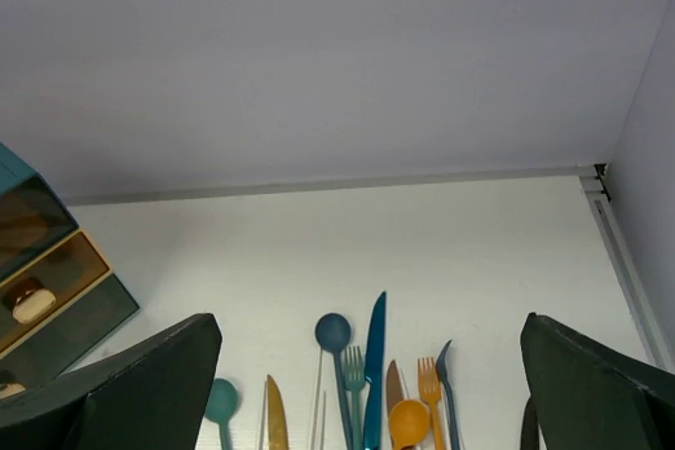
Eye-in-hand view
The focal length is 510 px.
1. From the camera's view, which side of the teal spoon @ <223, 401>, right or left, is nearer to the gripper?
right
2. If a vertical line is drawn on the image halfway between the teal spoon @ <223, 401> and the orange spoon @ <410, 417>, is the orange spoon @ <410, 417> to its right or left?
right
